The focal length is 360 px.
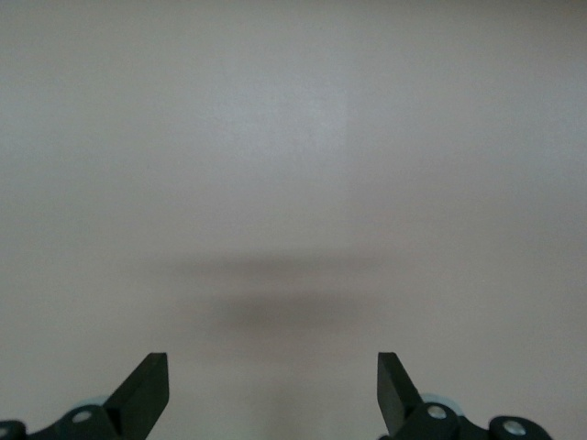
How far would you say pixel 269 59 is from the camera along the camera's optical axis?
54.7 cm

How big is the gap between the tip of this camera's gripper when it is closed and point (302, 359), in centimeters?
48.6

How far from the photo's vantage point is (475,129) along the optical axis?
0.57 metres

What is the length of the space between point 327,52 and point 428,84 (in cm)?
16.7

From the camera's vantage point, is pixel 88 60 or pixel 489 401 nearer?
pixel 88 60

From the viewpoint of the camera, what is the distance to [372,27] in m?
0.55

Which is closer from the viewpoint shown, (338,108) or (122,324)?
(338,108)

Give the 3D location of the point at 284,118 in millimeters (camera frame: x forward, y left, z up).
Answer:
(561, 18, 166)

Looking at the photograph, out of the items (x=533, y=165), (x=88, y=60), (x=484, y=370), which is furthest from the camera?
(x=484, y=370)

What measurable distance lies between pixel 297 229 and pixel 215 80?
268mm

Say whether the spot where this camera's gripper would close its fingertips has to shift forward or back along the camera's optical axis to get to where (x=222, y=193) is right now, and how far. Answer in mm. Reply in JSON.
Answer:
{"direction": "forward", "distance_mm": 410}

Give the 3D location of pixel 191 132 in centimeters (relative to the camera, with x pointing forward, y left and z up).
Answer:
(55.9, 16.6, 14.4)

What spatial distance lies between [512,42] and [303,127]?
35.5 centimetres

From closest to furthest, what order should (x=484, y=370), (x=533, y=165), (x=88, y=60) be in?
(x=88, y=60) < (x=533, y=165) < (x=484, y=370)

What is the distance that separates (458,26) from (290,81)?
0.28 meters

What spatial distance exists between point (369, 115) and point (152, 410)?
52.1 cm

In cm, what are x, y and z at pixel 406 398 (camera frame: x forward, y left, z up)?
(11.4, -3.6, -5.6)

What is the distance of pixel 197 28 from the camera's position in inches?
21.17

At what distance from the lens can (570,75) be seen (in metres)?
0.56

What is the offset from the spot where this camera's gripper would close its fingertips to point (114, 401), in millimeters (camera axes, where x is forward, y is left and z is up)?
(-50, 49, 5)

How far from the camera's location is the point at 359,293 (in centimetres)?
60.4

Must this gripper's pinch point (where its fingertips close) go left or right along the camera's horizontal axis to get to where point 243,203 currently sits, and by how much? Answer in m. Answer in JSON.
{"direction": "left", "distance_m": 0.075}

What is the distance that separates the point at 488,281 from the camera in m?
0.61

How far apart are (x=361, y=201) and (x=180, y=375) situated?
0.43 meters

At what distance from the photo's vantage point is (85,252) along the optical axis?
0.58 m

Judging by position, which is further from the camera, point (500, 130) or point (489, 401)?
point (489, 401)

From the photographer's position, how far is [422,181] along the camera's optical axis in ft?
1.91
